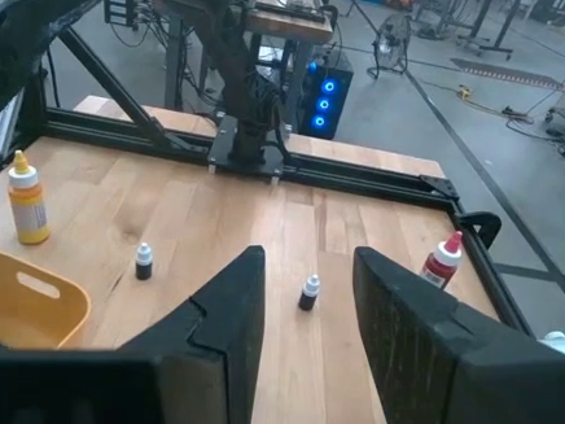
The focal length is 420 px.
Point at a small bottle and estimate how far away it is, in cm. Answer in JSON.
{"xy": [23, 178], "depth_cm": 45.8}
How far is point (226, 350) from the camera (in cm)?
6.2
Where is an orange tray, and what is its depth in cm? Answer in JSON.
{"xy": [12, 301], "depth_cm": 40.4}
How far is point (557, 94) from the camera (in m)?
4.52
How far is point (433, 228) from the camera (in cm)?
69.6
